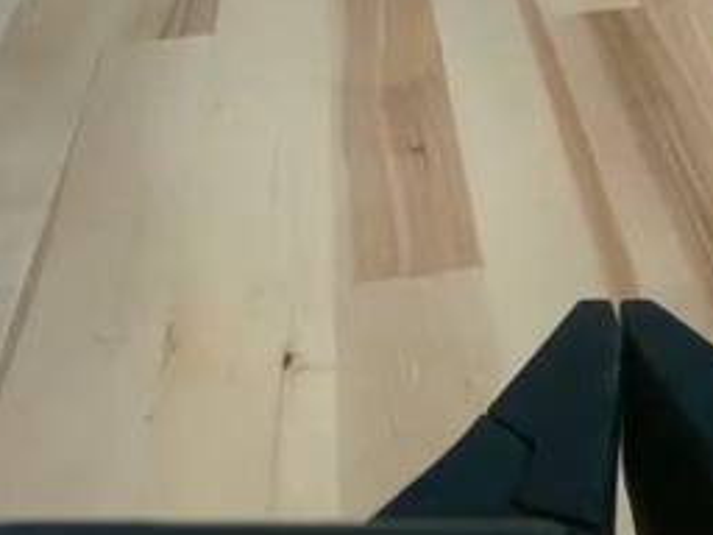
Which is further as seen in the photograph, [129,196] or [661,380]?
[129,196]

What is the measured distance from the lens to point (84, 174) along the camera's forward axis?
356mm

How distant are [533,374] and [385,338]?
192 millimetres

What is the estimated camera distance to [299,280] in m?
0.299

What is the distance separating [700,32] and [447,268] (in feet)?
0.585

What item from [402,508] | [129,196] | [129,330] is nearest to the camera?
[402,508]

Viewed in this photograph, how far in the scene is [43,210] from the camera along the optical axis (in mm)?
343

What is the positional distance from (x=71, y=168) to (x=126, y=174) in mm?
22

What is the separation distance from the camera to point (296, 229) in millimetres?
316

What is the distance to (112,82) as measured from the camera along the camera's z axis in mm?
400

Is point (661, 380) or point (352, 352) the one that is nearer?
point (661, 380)

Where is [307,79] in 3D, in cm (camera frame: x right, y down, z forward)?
(-1.9, -7.9, 38.4)

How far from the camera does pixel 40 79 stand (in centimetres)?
40.9

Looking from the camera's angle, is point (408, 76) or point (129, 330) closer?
point (129, 330)

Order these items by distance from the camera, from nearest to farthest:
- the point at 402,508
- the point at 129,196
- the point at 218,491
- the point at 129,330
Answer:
the point at 402,508, the point at 218,491, the point at 129,330, the point at 129,196

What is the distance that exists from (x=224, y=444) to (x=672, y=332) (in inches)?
7.23

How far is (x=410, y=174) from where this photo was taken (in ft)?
1.081

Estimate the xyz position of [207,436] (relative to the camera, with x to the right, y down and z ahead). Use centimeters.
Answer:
(-3.8, 4.5, 26.0)

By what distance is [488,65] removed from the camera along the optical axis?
37.4 centimetres

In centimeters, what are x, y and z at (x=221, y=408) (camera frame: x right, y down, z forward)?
(-3.6, 3.8, 26.7)

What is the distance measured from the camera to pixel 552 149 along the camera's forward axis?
1.075 ft

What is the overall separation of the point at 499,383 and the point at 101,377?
0.378ft

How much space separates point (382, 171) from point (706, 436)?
268 mm
